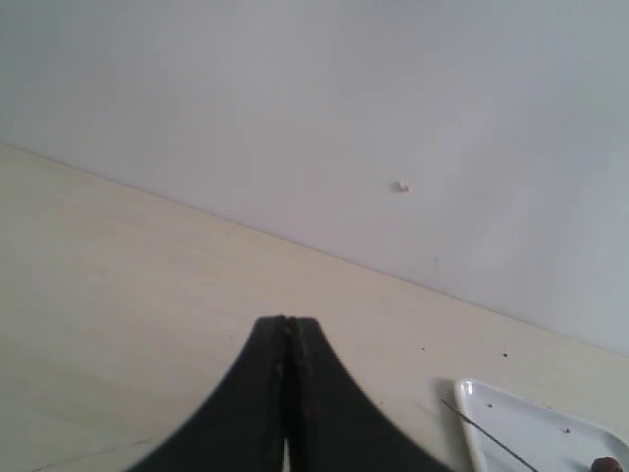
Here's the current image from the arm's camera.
I need to move sideways to line up with the dark scratch at (x=143, y=441), and the move is 0.096 m left.
The axial distance from the jaws to the dark scratch at (x=143, y=441) is 0.178 m.
